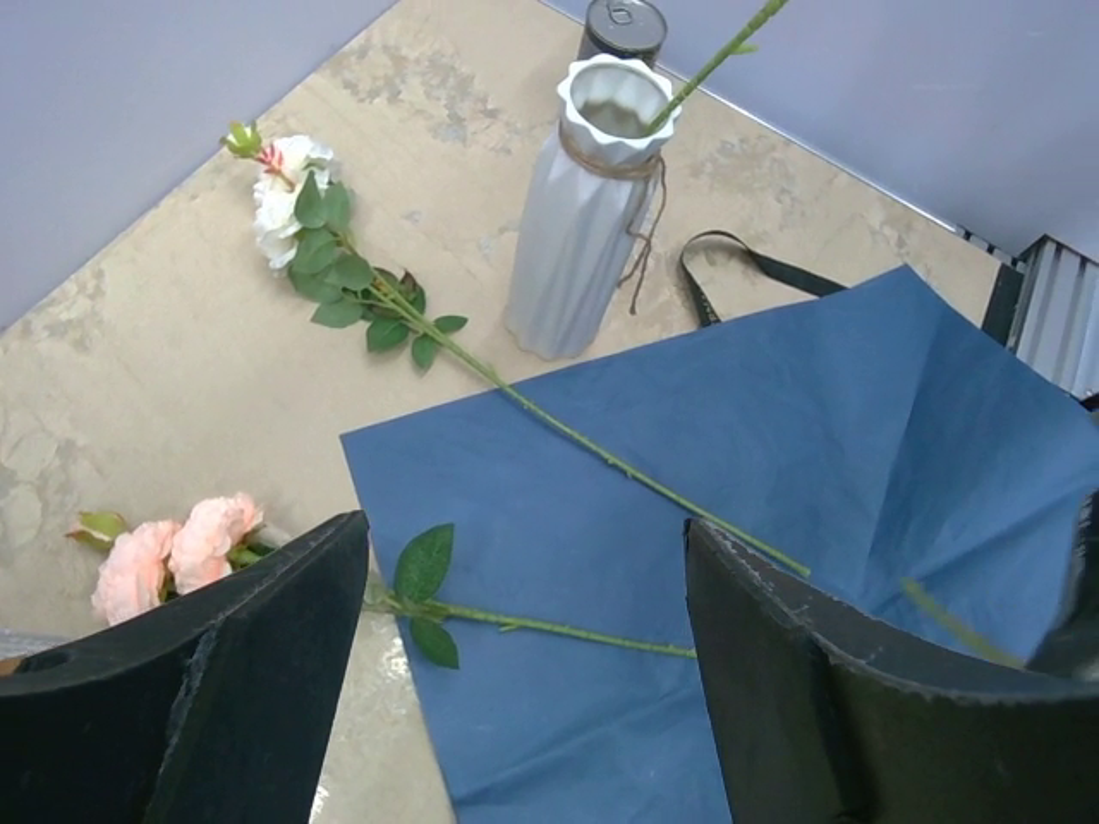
Between the broad leaf near column 425, row 558 and the thin green stem near column 387, row 296, the greater distance from the camera belongs to the thin green stem.
The paper and the vase near column 596, row 179 differ in depth, and the closer of them is the vase.
The paper near column 852, row 424 and the vase near column 596, row 179 sit about 34.3 centimetres from each other.
A grasp on the vase near column 596, row 179 requires a jaw opening of about 7.6 centimetres.
